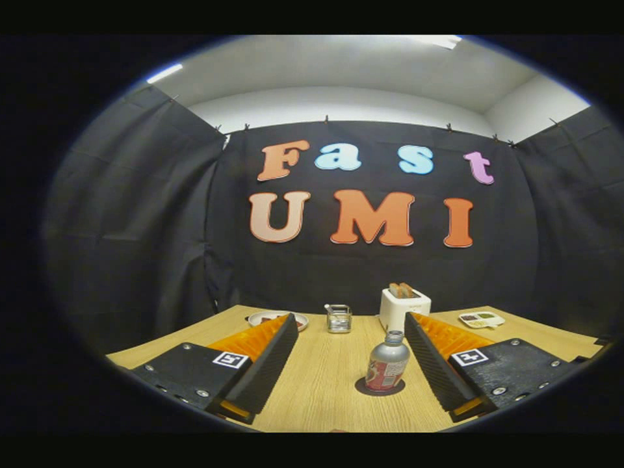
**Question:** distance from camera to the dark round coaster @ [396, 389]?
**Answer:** about 29.2 centimeters

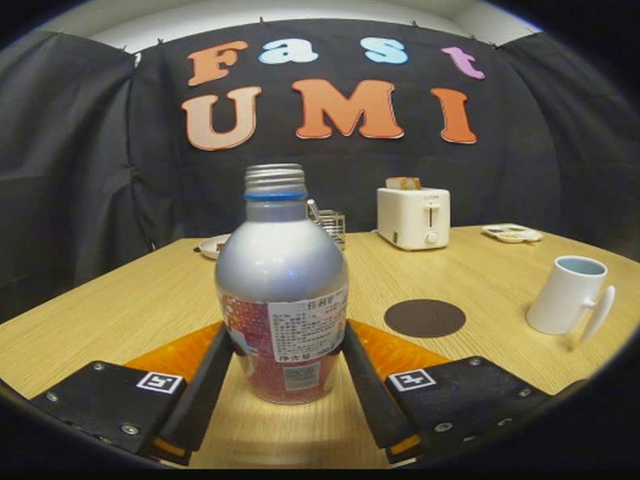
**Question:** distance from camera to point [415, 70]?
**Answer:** about 81.0 centimeters

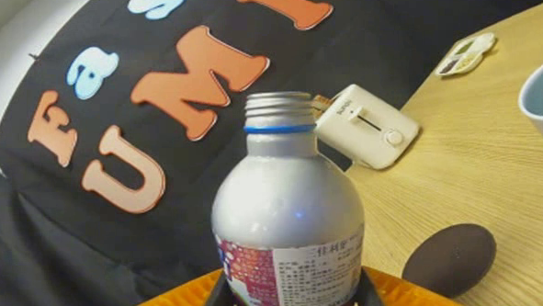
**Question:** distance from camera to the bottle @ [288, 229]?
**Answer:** about 10.0 centimeters

